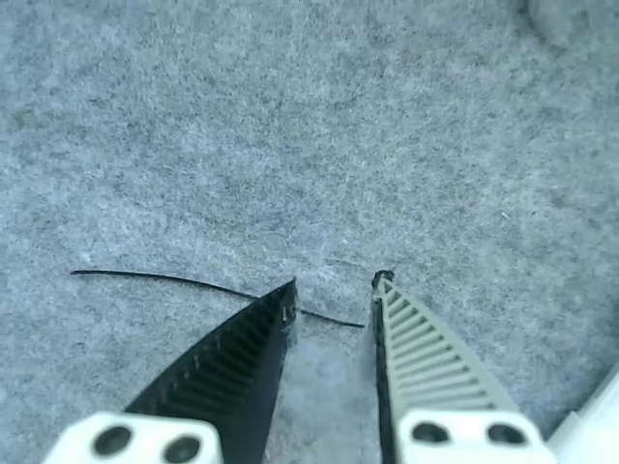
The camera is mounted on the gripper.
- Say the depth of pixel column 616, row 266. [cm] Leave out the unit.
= 15.3
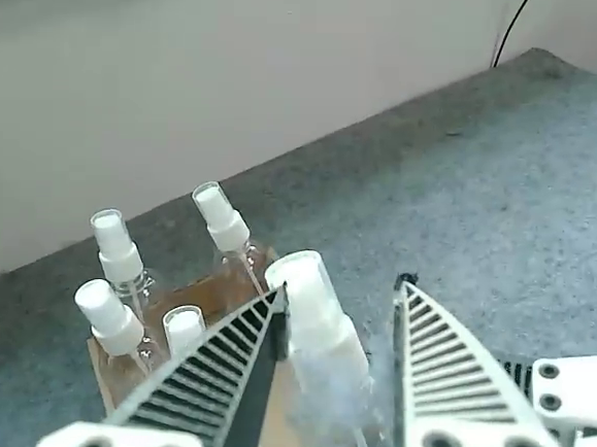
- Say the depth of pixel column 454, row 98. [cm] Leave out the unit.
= 61.2
